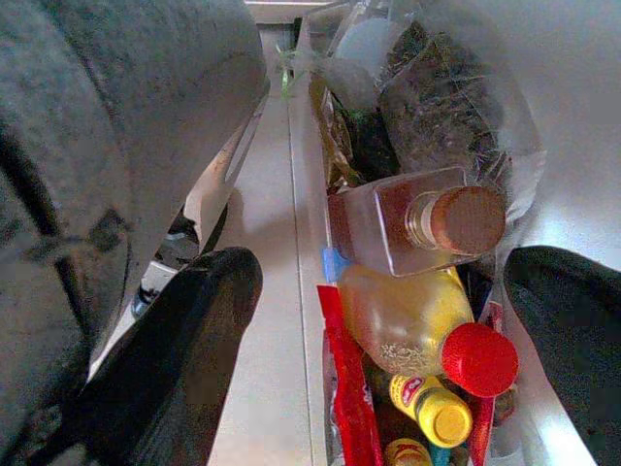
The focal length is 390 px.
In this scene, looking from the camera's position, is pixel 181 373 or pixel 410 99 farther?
pixel 410 99

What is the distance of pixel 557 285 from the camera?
78 mm

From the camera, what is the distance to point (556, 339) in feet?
0.258

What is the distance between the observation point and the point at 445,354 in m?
0.177

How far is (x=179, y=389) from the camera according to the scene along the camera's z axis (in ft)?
0.192

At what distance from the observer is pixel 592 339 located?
70 mm

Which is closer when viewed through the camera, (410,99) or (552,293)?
(552,293)

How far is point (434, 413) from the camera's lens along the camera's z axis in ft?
0.647

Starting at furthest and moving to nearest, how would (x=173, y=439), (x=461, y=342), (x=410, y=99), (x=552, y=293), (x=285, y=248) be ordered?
(x=285, y=248), (x=410, y=99), (x=461, y=342), (x=552, y=293), (x=173, y=439)

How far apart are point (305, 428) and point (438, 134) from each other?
0.590 m

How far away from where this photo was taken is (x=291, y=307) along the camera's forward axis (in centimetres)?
67.3

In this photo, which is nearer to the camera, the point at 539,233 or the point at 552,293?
the point at 552,293

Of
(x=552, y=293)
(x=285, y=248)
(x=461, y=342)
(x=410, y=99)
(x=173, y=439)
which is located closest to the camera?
(x=173, y=439)

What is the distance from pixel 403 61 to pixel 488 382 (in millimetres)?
205

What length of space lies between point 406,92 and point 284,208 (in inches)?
18.10

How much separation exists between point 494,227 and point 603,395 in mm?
68

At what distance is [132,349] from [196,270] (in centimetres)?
2.0

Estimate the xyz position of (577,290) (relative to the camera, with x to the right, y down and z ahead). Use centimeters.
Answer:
(4.9, 1.1, 7.2)

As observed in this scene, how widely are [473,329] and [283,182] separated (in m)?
0.546

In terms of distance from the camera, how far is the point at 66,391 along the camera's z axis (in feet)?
0.188

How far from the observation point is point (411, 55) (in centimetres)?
25.9

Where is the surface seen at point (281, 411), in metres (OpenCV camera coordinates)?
(-0.048, 0.305, 0.656)

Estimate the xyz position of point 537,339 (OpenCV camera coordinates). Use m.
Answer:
(0.050, 0.024, 0.086)
